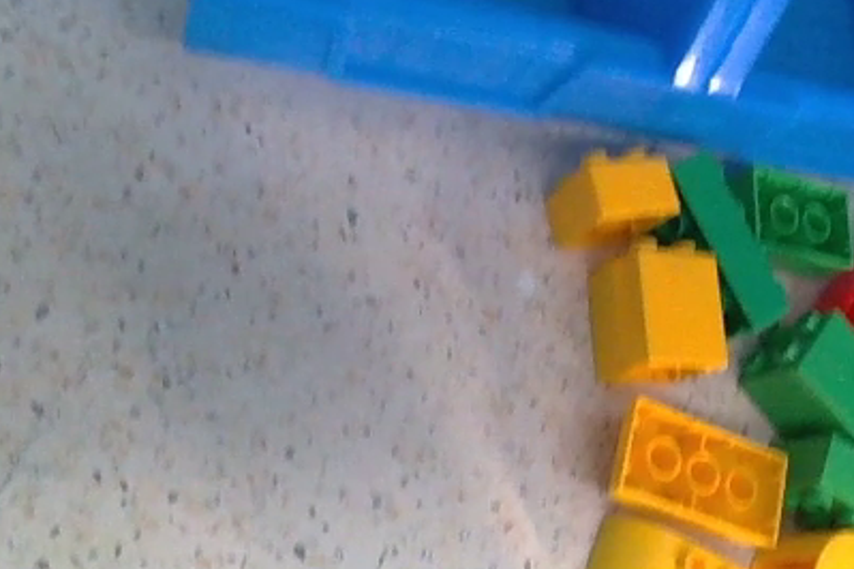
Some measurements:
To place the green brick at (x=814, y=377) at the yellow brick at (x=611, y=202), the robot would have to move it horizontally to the left in the image.
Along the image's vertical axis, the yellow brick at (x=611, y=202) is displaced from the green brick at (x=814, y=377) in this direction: up.
